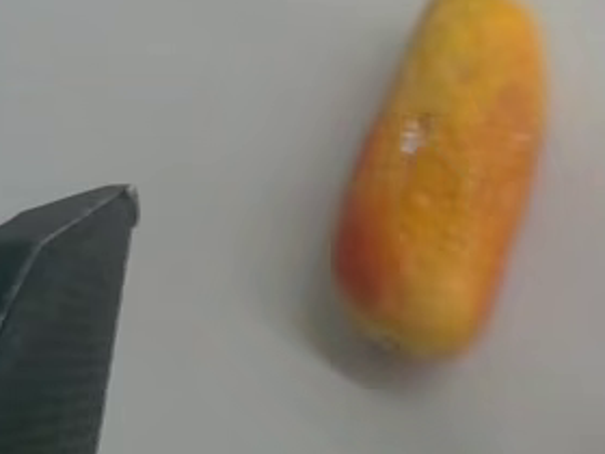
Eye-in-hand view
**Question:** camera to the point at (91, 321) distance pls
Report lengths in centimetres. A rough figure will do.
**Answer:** 9cm

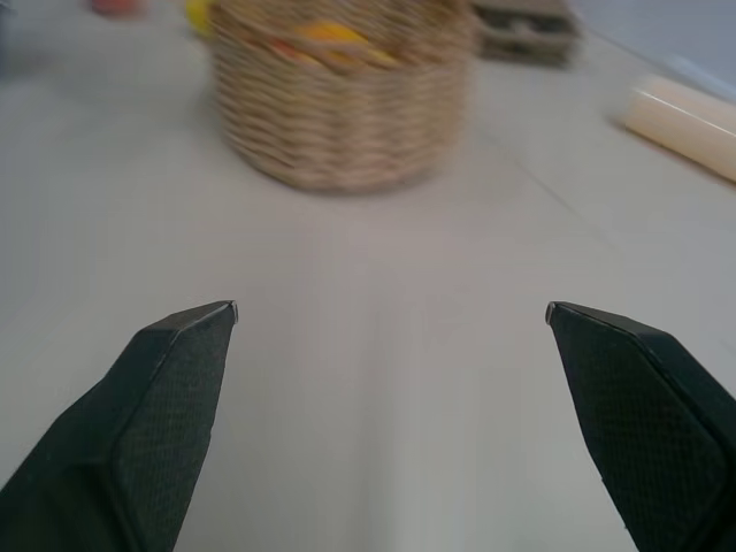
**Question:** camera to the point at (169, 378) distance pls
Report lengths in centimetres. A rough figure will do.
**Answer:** 7cm

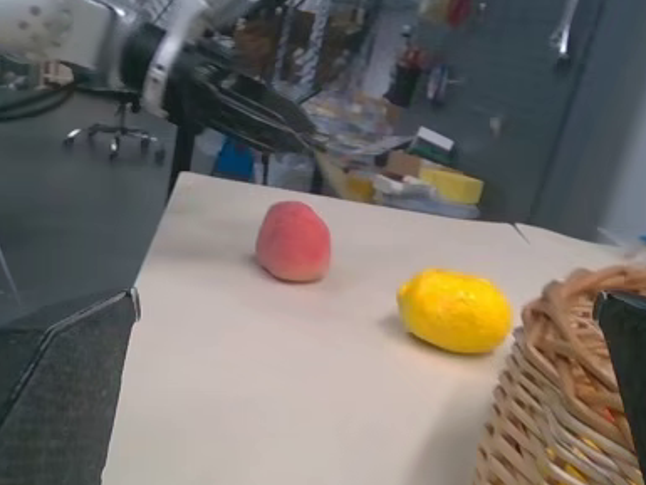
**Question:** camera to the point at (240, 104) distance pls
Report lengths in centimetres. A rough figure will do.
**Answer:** 45cm

